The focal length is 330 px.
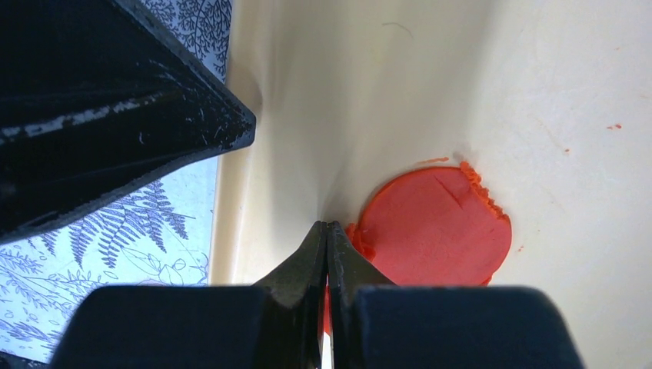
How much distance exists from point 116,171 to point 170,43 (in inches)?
1.44

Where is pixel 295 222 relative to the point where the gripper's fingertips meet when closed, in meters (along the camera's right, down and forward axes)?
(-0.015, -0.003, 0.004)

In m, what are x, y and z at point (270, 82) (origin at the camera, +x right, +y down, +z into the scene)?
(-0.022, -0.040, 0.124)

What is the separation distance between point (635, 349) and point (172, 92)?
22.2 centimetres

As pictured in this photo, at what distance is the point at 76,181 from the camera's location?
8.1 centimetres

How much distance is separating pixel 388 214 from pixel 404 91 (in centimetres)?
5.0

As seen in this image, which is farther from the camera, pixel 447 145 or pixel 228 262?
pixel 228 262

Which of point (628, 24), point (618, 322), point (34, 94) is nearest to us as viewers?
point (34, 94)

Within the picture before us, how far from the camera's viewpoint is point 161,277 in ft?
0.639

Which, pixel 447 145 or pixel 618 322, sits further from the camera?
pixel 618 322

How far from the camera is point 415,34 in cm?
10.9

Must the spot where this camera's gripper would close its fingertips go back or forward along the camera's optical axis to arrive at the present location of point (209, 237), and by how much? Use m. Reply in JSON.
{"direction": "forward", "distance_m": 0.022}

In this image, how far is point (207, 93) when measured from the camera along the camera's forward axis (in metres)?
0.100

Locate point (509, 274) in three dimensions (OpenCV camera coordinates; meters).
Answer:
(0.080, 0.038, 0.146)

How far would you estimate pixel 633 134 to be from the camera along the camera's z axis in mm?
112

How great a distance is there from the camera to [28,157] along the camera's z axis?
0.072 m

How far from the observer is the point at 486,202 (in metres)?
0.131

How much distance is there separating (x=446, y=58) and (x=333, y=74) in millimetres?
39

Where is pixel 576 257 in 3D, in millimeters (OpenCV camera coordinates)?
(103, 29, 137)

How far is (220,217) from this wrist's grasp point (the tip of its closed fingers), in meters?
0.053

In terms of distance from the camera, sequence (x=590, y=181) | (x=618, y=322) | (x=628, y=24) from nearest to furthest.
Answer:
(x=628, y=24)
(x=590, y=181)
(x=618, y=322)

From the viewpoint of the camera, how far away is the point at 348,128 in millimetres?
126

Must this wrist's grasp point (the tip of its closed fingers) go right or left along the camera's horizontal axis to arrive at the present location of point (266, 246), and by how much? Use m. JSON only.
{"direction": "left", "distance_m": 0.030}

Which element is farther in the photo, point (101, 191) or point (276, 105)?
point (276, 105)

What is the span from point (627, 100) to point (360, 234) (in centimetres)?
10.4

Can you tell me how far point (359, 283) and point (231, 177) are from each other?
3.53 inches

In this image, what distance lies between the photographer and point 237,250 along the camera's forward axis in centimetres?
17.2
